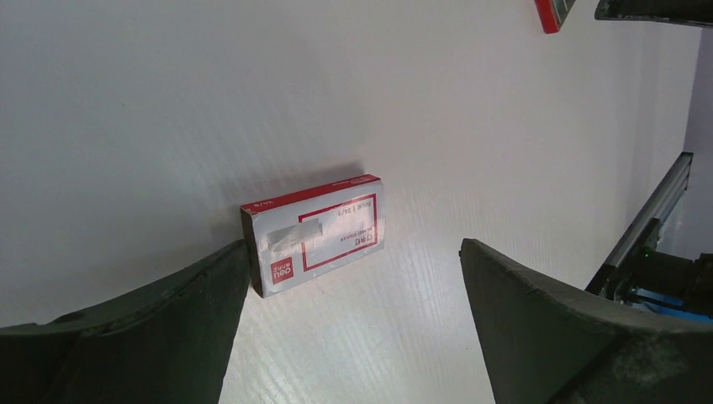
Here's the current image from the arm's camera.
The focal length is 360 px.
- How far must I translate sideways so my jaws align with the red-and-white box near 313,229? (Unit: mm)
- left 18 mm
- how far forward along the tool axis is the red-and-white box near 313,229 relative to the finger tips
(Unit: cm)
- 1.0 cm
